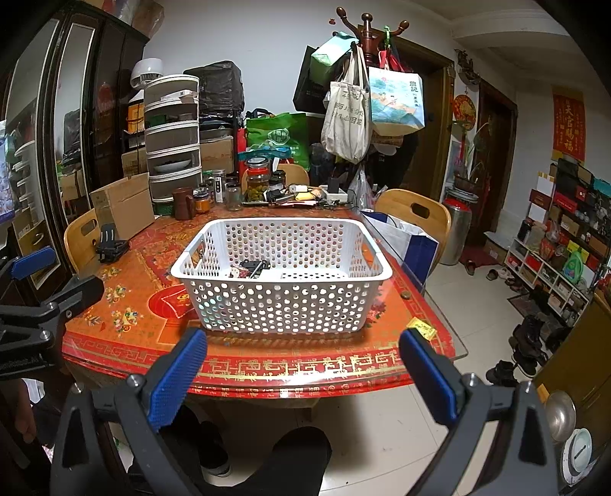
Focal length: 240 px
Q: Estimate how far from the lens point <359, 345> is. No need to be exact.
A: about 361 mm
Q: At what distance from the camera does point <334, 153> appear? No need to be exact.
A: about 1107 mm
Q: Estimate how far from the lens point <390, 152> is. No need to be exact.
A: about 1093 mm
Q: Point <380, 293> or point <166, 223>, which one's closer?
A: point <380, 293>
